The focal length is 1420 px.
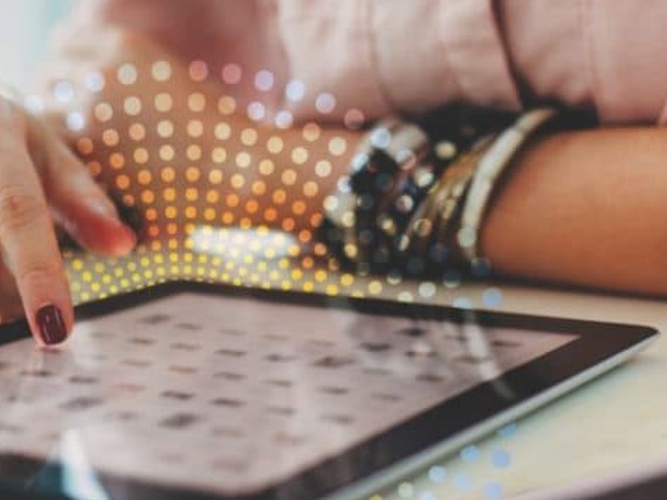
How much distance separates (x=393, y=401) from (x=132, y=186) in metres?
0.43

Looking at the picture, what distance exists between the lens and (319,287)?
2.19 ft

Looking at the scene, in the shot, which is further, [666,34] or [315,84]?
[315,84]

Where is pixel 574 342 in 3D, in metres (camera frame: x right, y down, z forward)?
(0.09, 0.03, 0.53)

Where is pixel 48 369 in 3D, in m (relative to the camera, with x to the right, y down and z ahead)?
(-0.10, 0.04, 0.48)

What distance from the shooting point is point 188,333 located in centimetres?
53

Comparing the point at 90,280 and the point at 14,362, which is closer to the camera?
the point at 14,362

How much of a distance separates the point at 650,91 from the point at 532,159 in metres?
0.08

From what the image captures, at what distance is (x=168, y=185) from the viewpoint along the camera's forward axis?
2.73ft

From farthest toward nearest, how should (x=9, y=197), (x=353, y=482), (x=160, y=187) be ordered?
(x=160, y=187) > (x=9, y=197) > (x=353, y=482)

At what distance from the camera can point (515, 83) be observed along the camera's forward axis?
2.75ft

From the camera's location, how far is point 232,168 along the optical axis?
0.83 m

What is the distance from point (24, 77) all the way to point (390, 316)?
3411 millimetres

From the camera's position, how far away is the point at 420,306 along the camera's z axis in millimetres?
583

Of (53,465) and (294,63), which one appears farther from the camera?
(294,63)

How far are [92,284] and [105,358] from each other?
7.6 inches

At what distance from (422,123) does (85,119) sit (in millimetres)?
205

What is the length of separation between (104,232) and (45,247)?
137mm

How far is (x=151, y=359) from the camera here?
490mm

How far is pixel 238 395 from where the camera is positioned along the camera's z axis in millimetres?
443

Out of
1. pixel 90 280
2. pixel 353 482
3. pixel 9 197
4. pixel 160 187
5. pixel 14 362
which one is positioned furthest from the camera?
pixel 160 187

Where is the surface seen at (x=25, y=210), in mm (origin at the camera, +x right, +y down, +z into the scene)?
(-125, -16, 569)

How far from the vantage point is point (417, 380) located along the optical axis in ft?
1.52
